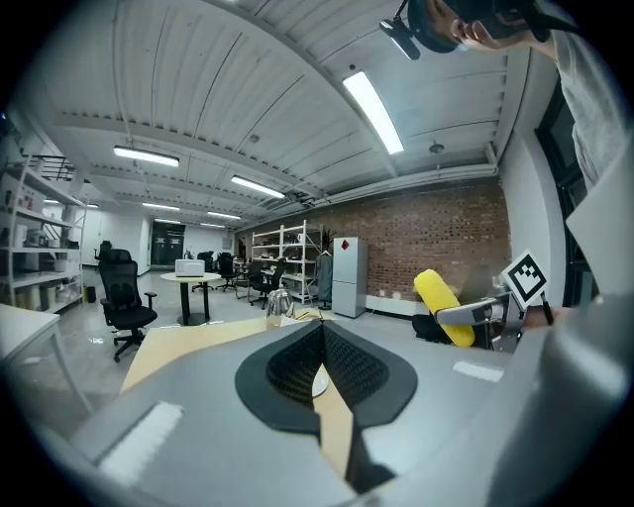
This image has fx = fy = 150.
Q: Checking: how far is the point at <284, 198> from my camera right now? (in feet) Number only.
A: 12.4
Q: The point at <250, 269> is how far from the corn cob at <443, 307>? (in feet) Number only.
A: 12.2
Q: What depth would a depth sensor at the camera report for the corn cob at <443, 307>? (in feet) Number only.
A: 0.6
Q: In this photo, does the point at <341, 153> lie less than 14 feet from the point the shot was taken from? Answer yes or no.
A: yes
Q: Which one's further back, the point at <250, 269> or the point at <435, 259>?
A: point at <250, 269>
